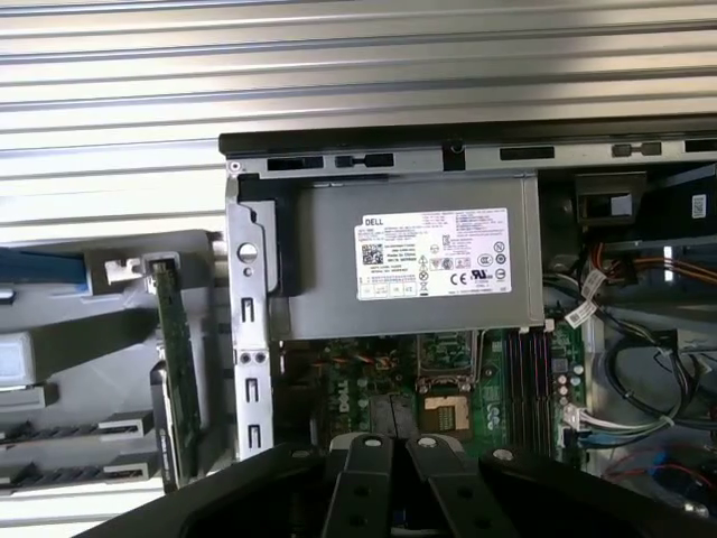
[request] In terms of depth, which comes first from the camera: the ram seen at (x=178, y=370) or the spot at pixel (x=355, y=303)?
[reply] spot at pixel (x=355, y=303)
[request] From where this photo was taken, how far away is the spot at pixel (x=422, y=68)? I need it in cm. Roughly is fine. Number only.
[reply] 37
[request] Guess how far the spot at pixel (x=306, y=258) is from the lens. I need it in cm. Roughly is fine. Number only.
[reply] 22
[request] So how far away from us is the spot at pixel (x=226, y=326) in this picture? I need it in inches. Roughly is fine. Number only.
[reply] 15
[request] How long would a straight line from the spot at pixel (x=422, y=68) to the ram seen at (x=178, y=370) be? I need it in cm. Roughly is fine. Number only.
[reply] 31
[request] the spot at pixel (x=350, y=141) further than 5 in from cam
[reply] yes
